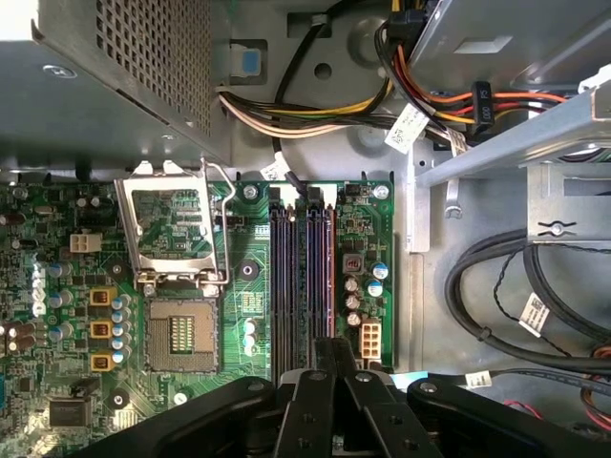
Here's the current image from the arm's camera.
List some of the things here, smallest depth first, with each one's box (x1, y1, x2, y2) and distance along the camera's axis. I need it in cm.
- perforated metal power supply: [0, 0, 230, 168], 8.8 cm
- black cable: [374, 22, 447, 132], 15.3 cm
- black cable: [428, 368, 611, 396], 18.9 cm
- black cable: [523, 244, 611, 343], 19.0 cm
- black cable: [284, 171, 307, 198], 20.3 cm
- multicolored wire bundle: [219, 0, 565, 139], 20.6 cm
- silver CPU socket bracket: [115, 159, 236, 298], 20.6 cm
- black cable: [460, 229, 527, 260], 20.6 cm
- green computer motherboard: [0, 181, 393, 457], 21.4 cm
- black cable: [444, 240, 611, 375], 21.4 cm
- black cable: [272, 0, 366, 153], 21.7 cm

